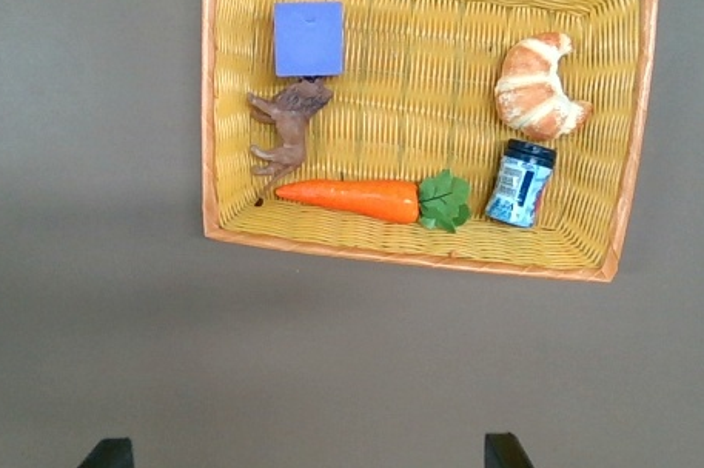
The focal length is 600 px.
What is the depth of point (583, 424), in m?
0.628
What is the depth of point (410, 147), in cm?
58.8
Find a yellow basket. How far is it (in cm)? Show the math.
Position in the image: (438, 8)
Edge pixels: (203, 81), (644, 121)
Apparent size = √((644 − 203)² + (121 − 81)²) = 443 px
Real size ≈ 38.7 cm
Distance from the camera = focal length × real size ÷ apparent size = 600 × 38.7 ÷ 443 = 52.4 cm
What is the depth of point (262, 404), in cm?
63.8
